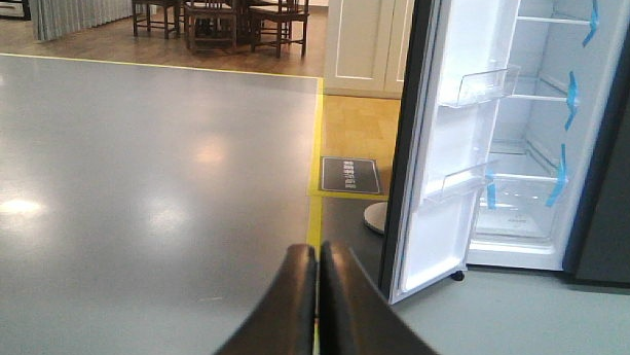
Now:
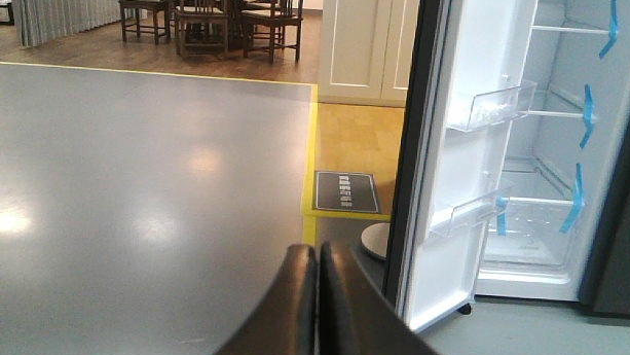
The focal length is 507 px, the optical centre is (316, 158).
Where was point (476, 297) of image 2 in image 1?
[468, 266]
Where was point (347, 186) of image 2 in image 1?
[351, 170]
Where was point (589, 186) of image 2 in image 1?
[572, 164]
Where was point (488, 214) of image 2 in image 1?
[478, 185]
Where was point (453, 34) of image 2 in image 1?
[444, 22]
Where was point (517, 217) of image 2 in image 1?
[506, 192]
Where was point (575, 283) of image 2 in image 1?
[559, 253]
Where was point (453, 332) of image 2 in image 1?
[447, 296]
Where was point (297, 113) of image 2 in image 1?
[303, 104]
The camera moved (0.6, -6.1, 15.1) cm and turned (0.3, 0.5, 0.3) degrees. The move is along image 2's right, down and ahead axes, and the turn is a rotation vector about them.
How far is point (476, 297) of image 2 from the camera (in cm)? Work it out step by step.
In image 1: (468, 266)
Lens distortion: small
With the camera's turn undone = (468, 266) rotated by (-0.3, -0.5, -0.3) degrees = (464, 268)
Parallax in y = 268 - 297 = -29 px
Pixels from centre = 268 - 158 = 110 px
Depth = (focal length × move down - pixels from centre × move ahead) / parallax = (507 × (-6.1) - 110 × 15.1) / (-29) = (-3092.7 - 1661) / (-29) = -4753.7 / (-29) = 163.9 cm
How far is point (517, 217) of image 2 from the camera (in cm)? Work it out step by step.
In image 1: (506, 192)
Lens distortion: small
With the camera's turn undone = (506, 192) rotated by (-0.3, -0.5, -0.3) degrees = (501, 194)
Parallax in y = 194 - 217 = -23 px
Pixels from centre = 194 - 158 = 36 px
Depth = (focal length × move down - pixels from centre × move ahead) / parallax = (507 × (-6.1) - 36 × 15.1) / (-23) = (-3092.7 - 543.6) / (-23) = -3636.3 / (-23) = 158.1 cm
